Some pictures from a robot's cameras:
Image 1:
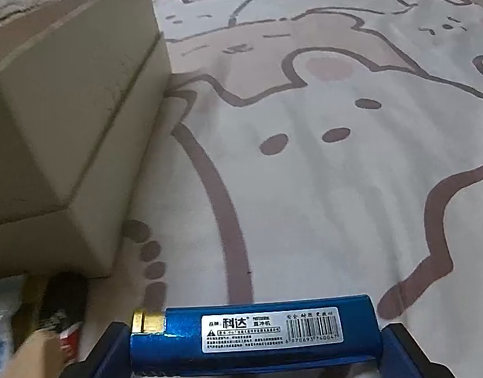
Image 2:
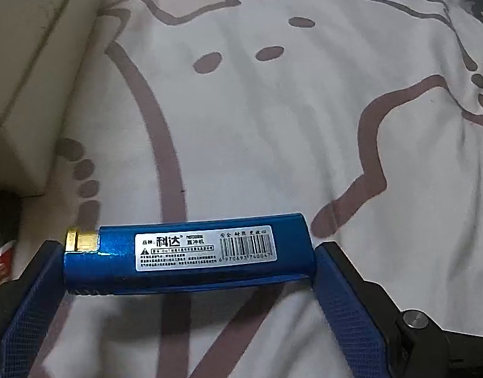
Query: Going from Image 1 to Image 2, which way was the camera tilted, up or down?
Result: down
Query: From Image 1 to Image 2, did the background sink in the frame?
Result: no
